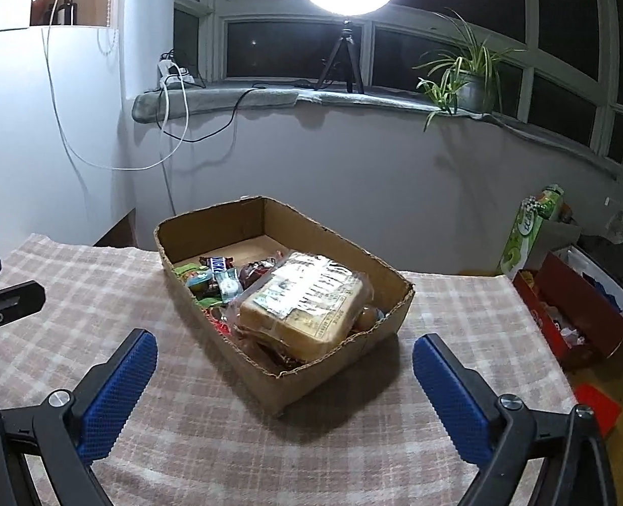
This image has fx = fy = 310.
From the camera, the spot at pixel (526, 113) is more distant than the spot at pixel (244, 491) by 1071 millimetres.
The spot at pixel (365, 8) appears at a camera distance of 564 millimetres.
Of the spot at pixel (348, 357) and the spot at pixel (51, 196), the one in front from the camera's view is the spot at pixel (348, 357).
